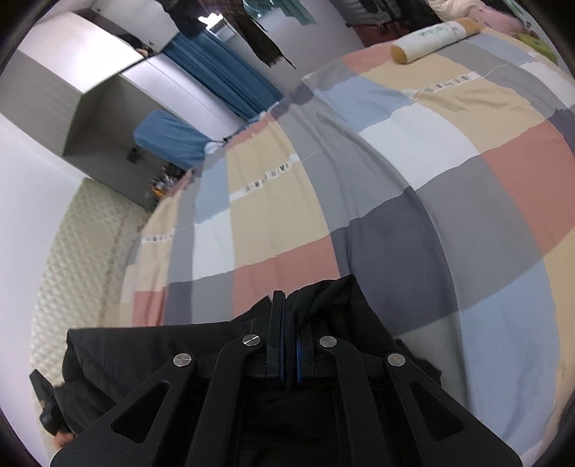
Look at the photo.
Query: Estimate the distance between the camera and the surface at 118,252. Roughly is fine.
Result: 87 centimeters.
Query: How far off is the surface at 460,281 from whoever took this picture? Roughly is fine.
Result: 19 centimeters.
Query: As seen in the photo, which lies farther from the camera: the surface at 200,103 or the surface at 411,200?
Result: The surface at 200,103.
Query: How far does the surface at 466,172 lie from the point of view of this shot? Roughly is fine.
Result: 22 centimeters.
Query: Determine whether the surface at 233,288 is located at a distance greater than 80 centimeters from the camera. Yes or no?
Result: No.
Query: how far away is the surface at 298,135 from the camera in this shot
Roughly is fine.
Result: 49 centimeters.
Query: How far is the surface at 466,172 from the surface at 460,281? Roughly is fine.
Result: 16 centimeters.
